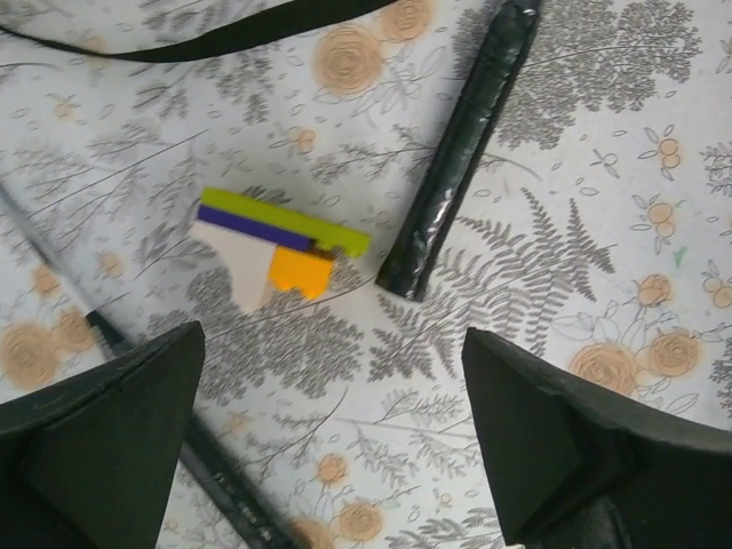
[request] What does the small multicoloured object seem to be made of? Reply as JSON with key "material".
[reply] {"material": "plastic"}
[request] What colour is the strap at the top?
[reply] Black
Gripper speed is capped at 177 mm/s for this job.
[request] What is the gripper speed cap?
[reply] 177 mm/s
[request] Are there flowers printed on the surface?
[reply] Yes, the surface has flowers printed on it.
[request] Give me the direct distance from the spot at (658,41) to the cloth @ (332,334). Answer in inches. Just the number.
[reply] 9.7
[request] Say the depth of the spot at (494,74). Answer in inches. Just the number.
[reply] 10.1
